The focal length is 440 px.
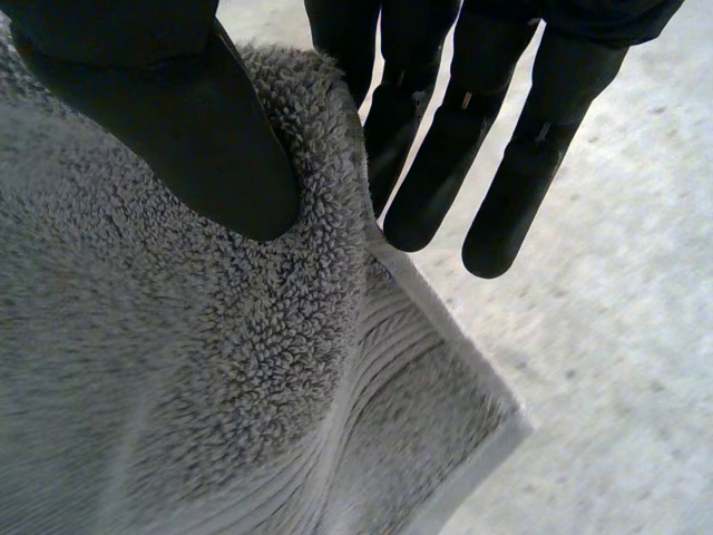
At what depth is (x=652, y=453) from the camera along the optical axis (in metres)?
0.531

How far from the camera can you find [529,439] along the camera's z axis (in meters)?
0.542

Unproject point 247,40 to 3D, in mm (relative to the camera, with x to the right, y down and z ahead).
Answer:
(-200, -426, 833)

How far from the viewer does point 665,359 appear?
0.574 metres

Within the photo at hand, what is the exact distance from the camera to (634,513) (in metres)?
0.507

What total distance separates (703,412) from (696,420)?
0.014 m

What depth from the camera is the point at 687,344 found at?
580 mm

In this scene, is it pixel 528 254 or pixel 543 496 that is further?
pixel 528 254

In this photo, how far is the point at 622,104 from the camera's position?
74.2cm

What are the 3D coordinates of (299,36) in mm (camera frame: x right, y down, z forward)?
(-102, -434, 832)

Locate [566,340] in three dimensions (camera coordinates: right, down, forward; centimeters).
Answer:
(28.8, 10.3, 58.9)

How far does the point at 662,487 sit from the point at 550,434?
13.4 centimetres

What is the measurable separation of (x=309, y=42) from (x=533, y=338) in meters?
0.655

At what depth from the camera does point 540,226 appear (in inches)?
25.83

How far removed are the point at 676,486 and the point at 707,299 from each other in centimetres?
25.7

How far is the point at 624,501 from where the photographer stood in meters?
0.512

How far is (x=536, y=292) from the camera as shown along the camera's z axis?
0.616 meters

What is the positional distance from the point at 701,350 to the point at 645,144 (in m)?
0.338

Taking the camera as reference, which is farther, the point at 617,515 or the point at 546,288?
the point at 546,288

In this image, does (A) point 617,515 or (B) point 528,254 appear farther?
(B) point 528,254

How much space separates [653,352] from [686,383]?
51mm
